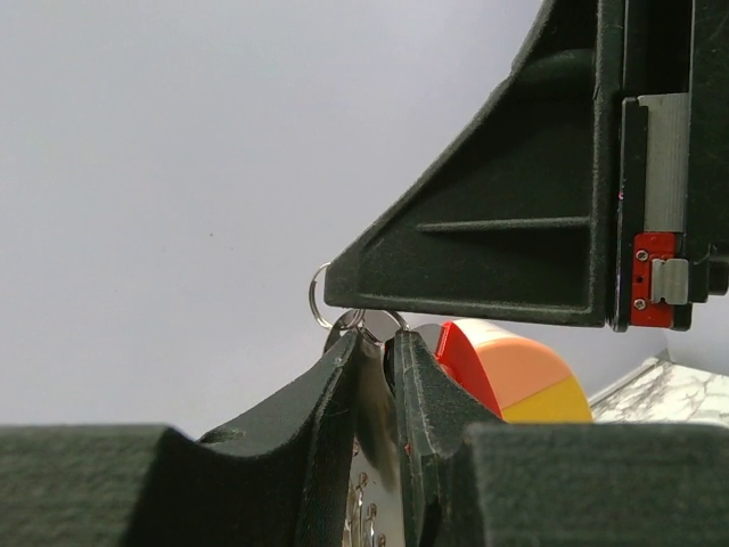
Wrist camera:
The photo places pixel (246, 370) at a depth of 68.2 centimeters.
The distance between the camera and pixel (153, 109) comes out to 63.0 centimeters.
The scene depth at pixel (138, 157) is 63.1 centimeters.
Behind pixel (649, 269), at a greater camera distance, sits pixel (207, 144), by 55.1 centimeters.
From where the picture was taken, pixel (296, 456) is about 6.3 centimeters away.
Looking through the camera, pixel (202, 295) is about 66.1 centimeters away.
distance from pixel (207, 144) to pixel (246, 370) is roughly 30.2 centimeters
